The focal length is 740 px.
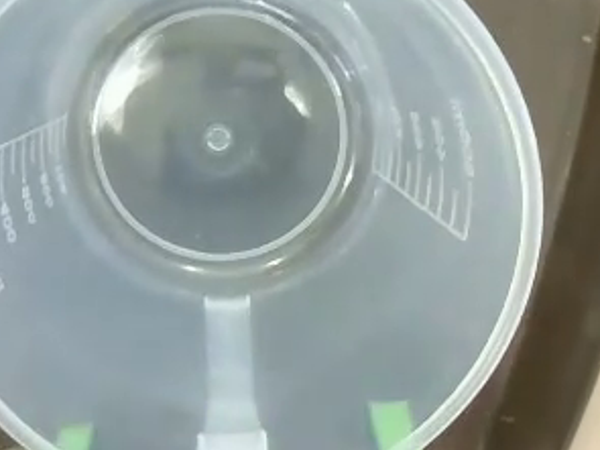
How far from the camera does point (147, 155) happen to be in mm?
207

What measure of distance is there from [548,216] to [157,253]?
126 millimetres

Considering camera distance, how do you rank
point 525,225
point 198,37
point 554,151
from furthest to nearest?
1. point 554,151
2. point 198,37
3. point 525,225

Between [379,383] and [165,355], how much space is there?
52mm

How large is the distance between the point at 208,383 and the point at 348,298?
0.126 ft

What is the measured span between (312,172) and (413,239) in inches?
2.56

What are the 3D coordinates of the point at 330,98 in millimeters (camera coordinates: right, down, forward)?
(9, -35, 207)

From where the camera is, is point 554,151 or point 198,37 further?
point 554,151

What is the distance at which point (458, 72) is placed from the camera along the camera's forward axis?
0.113 metres

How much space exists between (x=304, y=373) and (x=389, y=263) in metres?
0.031

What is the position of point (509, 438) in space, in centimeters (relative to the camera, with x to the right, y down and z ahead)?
(7.5, 7.3, 24.5)

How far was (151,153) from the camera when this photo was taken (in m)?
0.208

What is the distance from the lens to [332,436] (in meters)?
0.121

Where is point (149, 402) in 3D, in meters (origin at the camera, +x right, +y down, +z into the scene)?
(-0.028, 0.034, 0.135)

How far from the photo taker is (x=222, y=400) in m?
0.142

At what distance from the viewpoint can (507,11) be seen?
0.216 meters

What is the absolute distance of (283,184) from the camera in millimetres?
211

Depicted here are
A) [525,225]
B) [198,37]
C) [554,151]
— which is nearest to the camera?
[525,225]

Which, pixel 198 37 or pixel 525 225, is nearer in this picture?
pixel 525 225

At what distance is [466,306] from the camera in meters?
0.119

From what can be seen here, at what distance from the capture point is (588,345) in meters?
0.223

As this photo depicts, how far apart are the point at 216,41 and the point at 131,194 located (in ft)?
0.165
